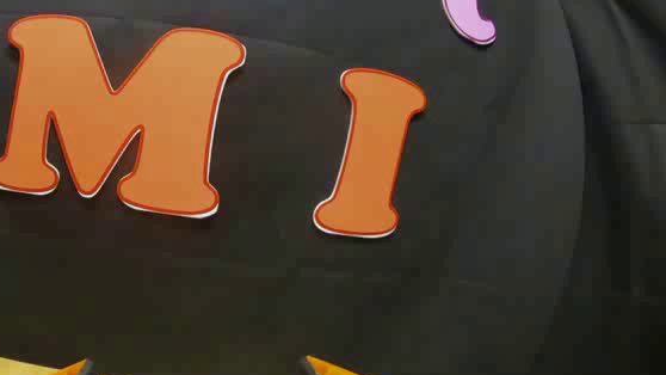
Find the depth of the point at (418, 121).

745 mm

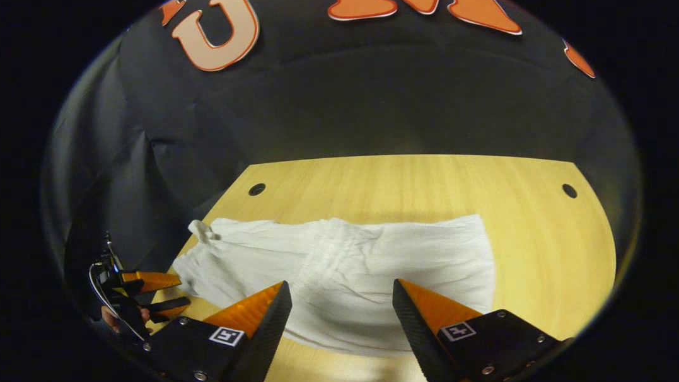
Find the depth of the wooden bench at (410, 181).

444 mm

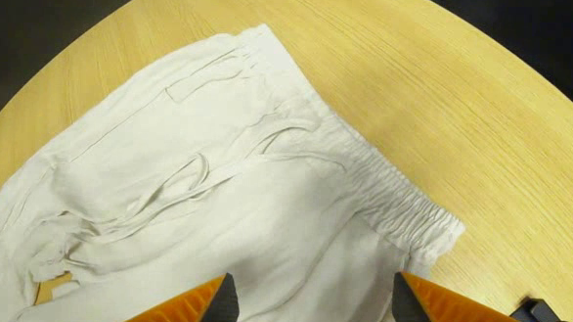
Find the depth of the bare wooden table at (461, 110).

228 mm

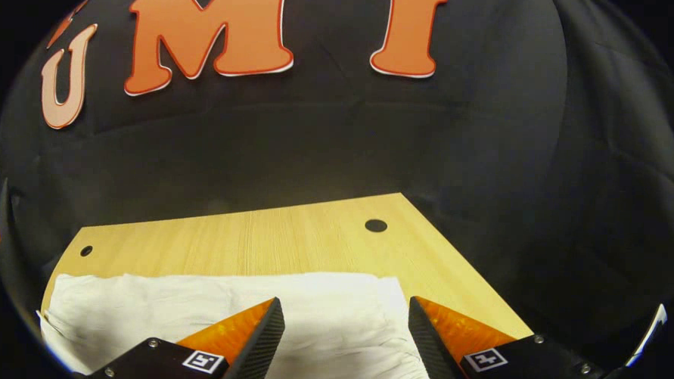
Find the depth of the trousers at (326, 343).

269 mm

